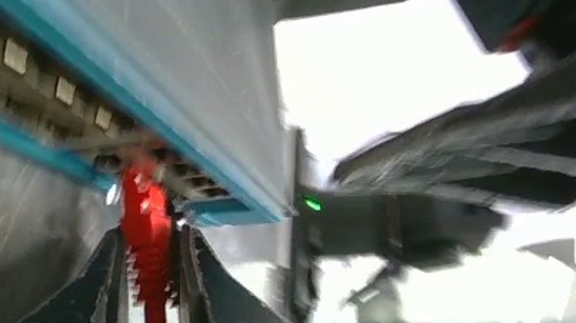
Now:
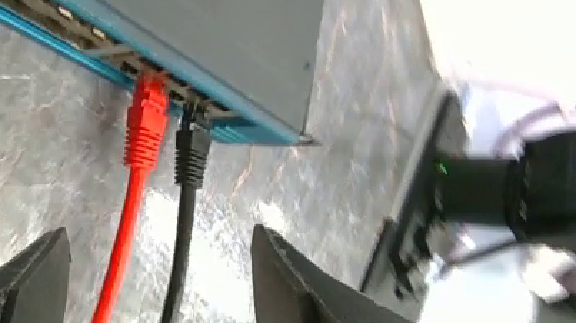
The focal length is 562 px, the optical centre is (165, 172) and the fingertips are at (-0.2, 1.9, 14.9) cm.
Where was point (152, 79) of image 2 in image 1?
[142, 173]
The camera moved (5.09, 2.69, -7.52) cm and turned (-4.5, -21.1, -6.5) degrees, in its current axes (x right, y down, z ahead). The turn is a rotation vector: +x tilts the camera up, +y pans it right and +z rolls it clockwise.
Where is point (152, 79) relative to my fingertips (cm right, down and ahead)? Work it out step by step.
Match in image 1: (142, 173)
Lens distortion: small
With the camera's turn undone = (142, 173) rotated by (4.5, 21.1, 6.5) degrees = (358, 137)
Disparity in x = 358 - 152 = 206 px
Pixels from centre = 358 - 165 = 193 px
Depth = (focal length × move right - pixels from centre × move ahead) / disparity = (562 × 5.09 - 193 × (-7.52)) / 206 = (2860.58 - (-1451.36)) / 206 = 4311.94 / 206 = 20.9 cm
Right of the camera = (x - centre x) × depth / focal length = (152 - 165) × 20.9 / 562 = -0.5 cm
Down from the camera = (y - centre y) × depth / focal length = (79 - 172) × 20.9 / 562 = -3.5 cm
Offset = (right, down, depth) - fingertips = (-0.5, -3.5, 20.9) - (-0.2, 1.9, 14.9) = (-0.3, -5.4, 6.0) cm
Is that point where the fingertips would close? no
